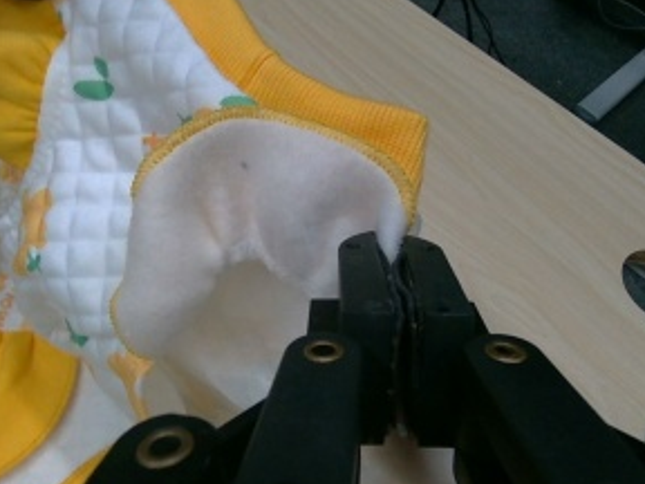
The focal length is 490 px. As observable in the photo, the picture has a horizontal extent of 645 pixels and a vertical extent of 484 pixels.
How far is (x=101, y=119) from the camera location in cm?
15.0

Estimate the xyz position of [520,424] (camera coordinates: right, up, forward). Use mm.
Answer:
(23, -21, 56)

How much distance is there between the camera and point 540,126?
0.357 m

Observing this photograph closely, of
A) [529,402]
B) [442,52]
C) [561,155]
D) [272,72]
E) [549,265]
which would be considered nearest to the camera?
[529,402]

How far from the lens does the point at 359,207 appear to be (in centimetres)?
10.3

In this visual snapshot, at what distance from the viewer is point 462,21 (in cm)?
149.1

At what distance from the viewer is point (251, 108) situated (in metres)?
0.104

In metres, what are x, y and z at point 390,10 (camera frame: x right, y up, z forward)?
(0.058, 0.196, 0.409)

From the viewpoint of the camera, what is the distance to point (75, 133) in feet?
0.507

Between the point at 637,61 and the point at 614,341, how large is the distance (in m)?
1.500

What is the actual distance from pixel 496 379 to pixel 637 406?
0.834ft

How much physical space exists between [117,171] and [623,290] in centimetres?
29.1

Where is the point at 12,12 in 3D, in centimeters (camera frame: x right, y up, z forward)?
(-9.5, 7.0, 15.3)

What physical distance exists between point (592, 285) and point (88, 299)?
0.911 ft

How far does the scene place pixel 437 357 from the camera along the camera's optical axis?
2.97 inches

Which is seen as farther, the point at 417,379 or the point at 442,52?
the point at 442,52

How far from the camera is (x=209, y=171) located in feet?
0.351

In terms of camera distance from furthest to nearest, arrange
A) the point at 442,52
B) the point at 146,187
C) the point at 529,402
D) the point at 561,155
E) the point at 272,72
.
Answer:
1. the point at 442,52
2. the point at 561,155
3. the point at 272,72
4. the point at 146,187
5. the point at 529,402

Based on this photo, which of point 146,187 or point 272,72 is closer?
point 146,187

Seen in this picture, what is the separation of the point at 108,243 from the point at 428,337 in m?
0.109

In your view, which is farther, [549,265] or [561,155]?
[561,155]

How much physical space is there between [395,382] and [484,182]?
272mm

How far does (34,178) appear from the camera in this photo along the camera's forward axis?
16.1cm
